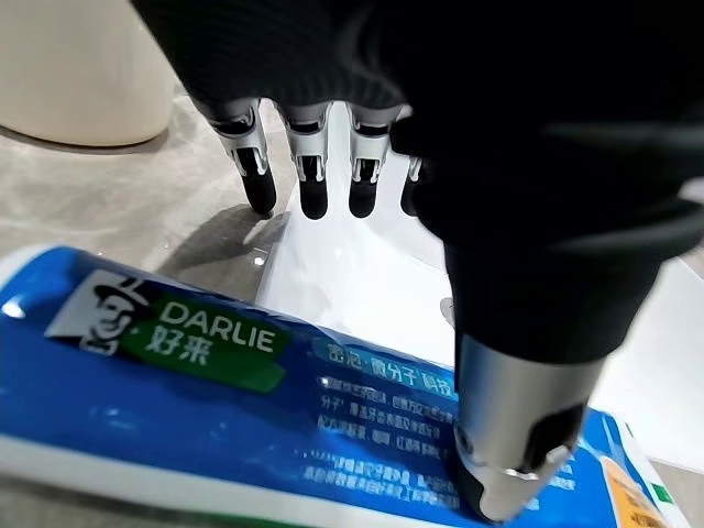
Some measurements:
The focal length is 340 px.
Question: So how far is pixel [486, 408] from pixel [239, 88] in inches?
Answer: 3.2

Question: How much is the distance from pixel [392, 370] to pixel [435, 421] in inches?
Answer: 0.7

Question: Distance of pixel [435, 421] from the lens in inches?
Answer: 3.6

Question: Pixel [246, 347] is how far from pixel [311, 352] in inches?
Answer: 0.7

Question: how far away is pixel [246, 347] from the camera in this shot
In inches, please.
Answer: 3.5

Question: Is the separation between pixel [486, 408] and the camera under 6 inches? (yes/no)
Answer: yes

